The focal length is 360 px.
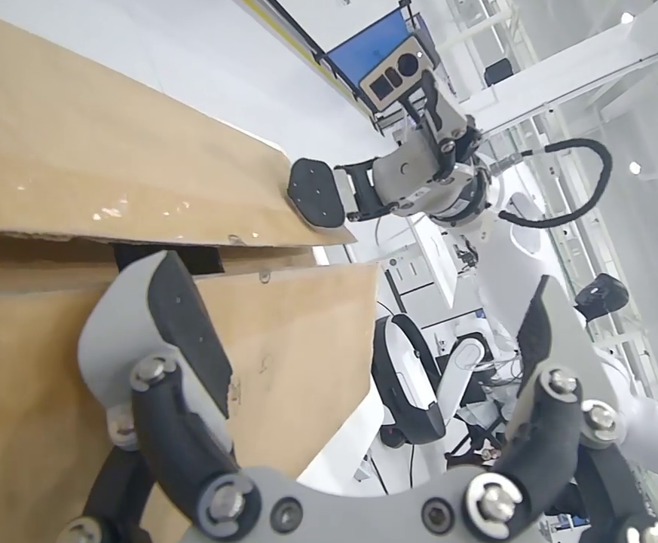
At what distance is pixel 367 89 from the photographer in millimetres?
305

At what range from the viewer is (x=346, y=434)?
0.58 m

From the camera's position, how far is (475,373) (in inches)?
79.02

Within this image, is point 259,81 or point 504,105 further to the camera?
point 504,105

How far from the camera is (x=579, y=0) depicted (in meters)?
6.05

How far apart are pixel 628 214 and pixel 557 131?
7.459 ft

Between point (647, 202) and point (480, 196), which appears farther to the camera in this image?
point (647, 202)

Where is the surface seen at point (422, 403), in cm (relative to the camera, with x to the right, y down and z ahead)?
(49.6, 70.1, 188.1)

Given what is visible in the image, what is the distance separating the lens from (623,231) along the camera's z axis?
6.65 m

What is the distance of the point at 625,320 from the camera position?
679.9 centimetres

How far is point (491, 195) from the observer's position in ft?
1.01

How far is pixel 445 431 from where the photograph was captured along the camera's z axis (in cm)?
196.6

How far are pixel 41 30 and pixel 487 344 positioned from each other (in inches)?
87.63

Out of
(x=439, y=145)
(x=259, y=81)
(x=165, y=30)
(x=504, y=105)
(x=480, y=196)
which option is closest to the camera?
(x=439, y=145)

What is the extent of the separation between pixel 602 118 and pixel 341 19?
6602 mm

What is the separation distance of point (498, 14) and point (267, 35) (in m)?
6.27

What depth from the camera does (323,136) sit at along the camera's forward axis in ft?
10.86

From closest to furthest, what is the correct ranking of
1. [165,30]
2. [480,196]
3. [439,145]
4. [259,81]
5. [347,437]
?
[439,145] < [480,196] < [347,437] < [165,30] < [259,81]

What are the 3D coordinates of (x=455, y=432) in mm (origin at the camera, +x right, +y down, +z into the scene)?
(964, 1236, 2679)

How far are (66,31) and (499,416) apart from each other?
111.79 inches

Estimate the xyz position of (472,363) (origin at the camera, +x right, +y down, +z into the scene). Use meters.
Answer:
(0.770, 0.494, 1.872)

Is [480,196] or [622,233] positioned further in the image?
[622,233]

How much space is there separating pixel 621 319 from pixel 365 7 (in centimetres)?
762.7
